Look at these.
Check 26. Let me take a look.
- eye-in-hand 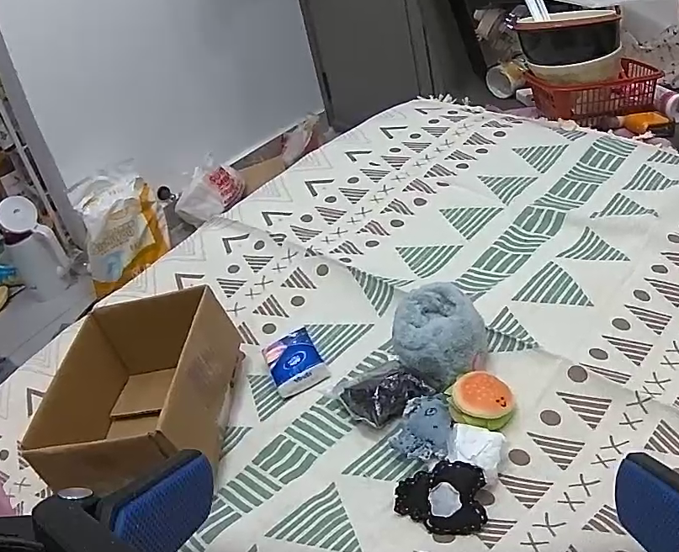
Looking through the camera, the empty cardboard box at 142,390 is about 65.9 centimetres away.
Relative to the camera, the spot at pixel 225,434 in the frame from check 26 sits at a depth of 57.3 centimetres.
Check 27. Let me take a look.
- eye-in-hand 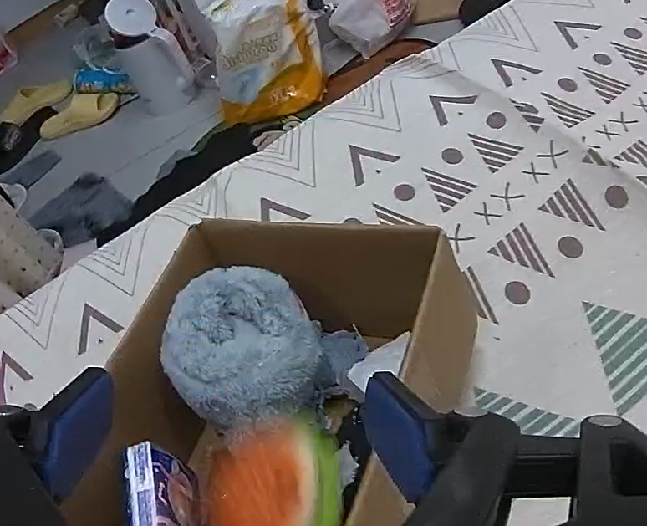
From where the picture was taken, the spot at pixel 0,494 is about 6.5 centimetres away.
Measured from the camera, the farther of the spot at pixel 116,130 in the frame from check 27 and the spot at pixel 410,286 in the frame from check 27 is the spot at pixel 116,130 in the frame from check 27.
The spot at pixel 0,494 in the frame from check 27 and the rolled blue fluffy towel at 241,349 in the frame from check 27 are 23.2 centimetres apart.
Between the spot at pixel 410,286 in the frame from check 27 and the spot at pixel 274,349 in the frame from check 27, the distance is 8.0 centimetres.
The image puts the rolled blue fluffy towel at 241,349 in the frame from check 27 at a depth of 29.6 centimetres.
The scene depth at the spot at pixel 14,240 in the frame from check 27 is 78.7 centimetres.
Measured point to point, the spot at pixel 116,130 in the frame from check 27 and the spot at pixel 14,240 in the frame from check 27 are 79.0 centimetres apart.
